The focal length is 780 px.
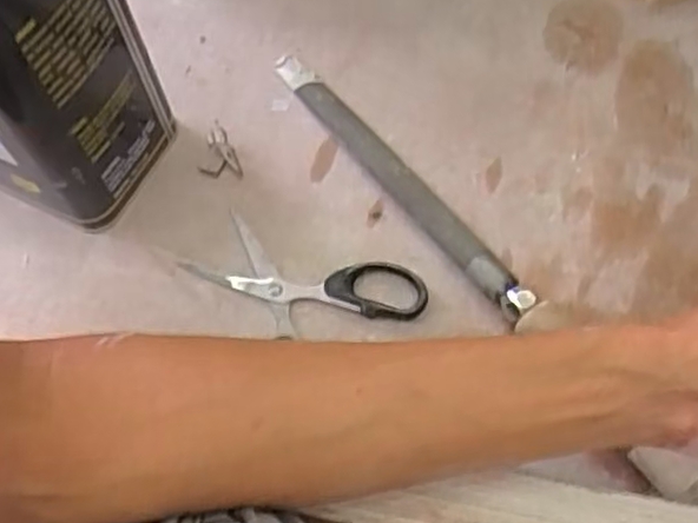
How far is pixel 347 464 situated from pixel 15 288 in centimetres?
23.7

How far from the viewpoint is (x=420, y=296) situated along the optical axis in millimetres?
410

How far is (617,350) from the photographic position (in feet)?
0.986

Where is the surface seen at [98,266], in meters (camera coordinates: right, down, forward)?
(-0.138, 0.003, 0.431)

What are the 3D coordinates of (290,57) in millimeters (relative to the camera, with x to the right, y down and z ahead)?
(-36, -127, 478)

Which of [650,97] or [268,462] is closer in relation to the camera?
[268,462]

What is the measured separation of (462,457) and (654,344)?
0.085m

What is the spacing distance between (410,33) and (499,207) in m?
0.132

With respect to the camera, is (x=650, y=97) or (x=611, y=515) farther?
(x=650, y=97)

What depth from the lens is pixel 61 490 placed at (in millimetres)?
284

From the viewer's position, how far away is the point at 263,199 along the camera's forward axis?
0.445m

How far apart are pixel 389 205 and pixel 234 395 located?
0.180m

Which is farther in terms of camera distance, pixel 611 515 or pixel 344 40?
pixel 344 40

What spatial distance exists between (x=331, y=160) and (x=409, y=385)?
188 millimetres

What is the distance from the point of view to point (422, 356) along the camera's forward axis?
30.6cm

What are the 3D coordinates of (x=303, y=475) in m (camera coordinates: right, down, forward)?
(-0.017, 0.079, 0.295)

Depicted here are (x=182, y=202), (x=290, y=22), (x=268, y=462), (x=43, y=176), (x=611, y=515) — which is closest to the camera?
(x=268, y=462)

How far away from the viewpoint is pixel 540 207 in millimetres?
440

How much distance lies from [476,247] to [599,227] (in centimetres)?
7.5

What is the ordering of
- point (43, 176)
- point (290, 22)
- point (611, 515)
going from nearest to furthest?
1. point (611, 515)
2. point (43, 176)
3. point (290, 22)

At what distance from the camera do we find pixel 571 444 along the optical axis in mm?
310

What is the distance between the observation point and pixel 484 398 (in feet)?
0.991

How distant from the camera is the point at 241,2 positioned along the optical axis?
50.9 cm
